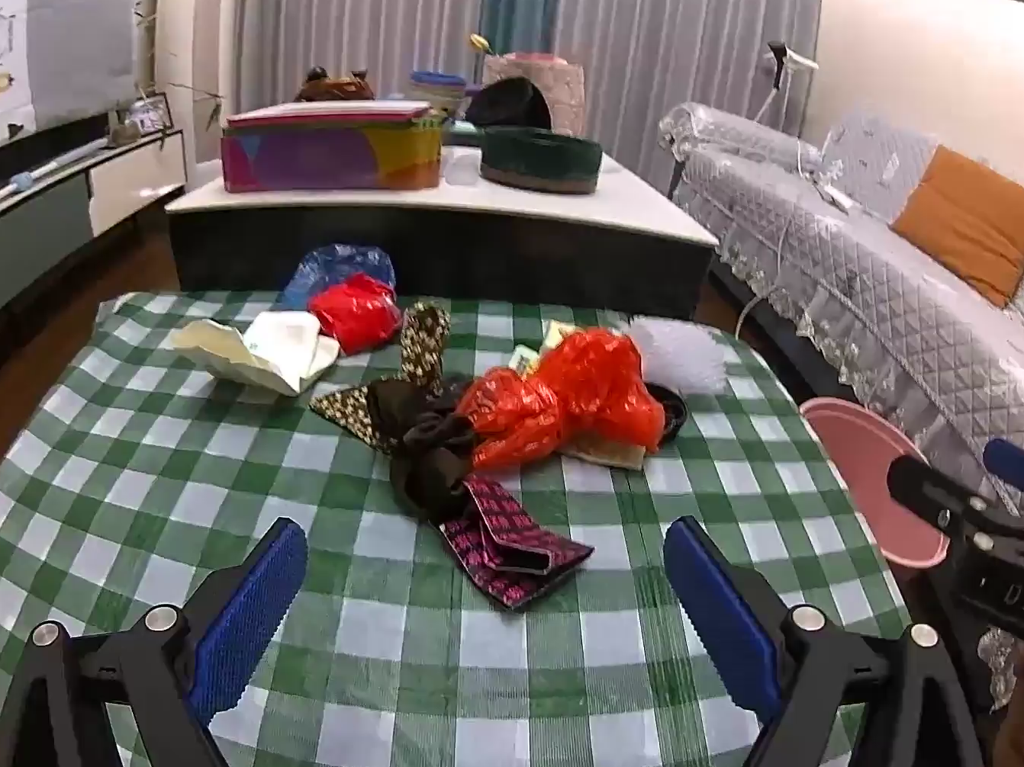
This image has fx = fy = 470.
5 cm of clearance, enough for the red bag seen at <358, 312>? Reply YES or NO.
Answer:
NO
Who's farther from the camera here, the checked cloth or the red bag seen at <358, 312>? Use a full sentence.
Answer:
Ranking the checked cloth and the red bag seen at <358, 312> by depth, the farther comes out as the red bag.
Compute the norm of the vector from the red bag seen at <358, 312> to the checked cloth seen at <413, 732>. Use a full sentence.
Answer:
The checked cloth seen at <413, 732> lies at a distance from the red bag seen at <358, 312> of about 30.7 cm.
